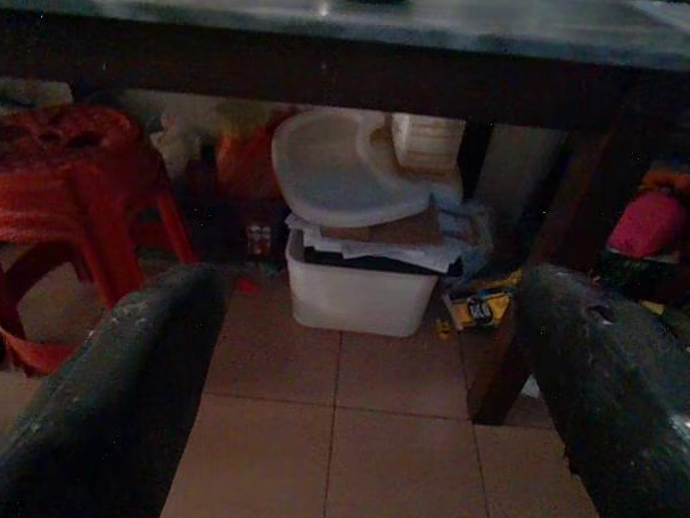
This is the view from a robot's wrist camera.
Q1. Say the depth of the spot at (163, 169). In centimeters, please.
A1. 83.2

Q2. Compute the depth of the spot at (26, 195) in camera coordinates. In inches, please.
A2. 25.5

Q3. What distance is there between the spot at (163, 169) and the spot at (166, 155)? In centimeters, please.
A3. 20.6

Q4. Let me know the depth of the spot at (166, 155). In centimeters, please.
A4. 101.6

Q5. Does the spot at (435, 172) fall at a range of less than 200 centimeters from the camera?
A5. Yes.

